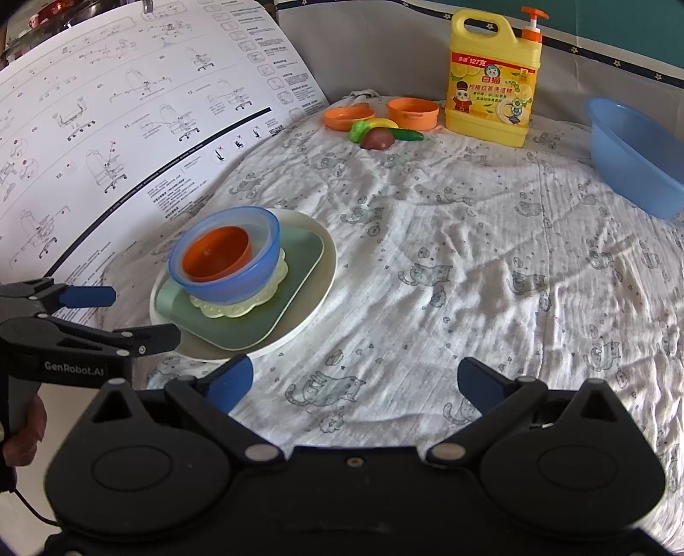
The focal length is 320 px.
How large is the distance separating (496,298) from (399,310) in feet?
0.280

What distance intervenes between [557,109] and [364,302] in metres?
0.562

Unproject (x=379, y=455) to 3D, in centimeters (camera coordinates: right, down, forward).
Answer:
(0.5, 3.4, 5.6)

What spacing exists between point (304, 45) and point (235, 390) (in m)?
0.817

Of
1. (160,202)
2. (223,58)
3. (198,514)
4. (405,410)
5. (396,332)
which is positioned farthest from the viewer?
(223,58)

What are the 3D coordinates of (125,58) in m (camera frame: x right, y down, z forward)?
(-0.408, -0.399, 0.345)

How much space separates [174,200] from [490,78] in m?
0.514

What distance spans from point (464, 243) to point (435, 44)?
19.16 inches

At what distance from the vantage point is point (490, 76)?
380mm

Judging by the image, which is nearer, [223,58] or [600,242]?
[600,242]

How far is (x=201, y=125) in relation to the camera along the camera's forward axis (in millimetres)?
447

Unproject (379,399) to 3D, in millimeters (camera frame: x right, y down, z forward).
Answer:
(17, 79, 204)

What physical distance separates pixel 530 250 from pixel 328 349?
0.226m

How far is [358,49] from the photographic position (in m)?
0.578

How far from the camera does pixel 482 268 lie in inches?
10.94

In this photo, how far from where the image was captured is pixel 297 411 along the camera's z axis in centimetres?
20.0

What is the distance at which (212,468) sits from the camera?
4.7 cm

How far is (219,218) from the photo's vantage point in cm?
27.8

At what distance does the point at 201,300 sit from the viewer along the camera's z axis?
9.96 inches

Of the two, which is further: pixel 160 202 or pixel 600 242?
pixel 160 202

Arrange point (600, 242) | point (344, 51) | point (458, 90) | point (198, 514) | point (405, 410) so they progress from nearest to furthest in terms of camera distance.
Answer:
point (198, 514) < point (405, 410) < point (600, 242) < point (458, 90) < point (344, 51)

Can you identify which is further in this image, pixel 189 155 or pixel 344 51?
pixel 344 51

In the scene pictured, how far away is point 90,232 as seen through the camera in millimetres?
324
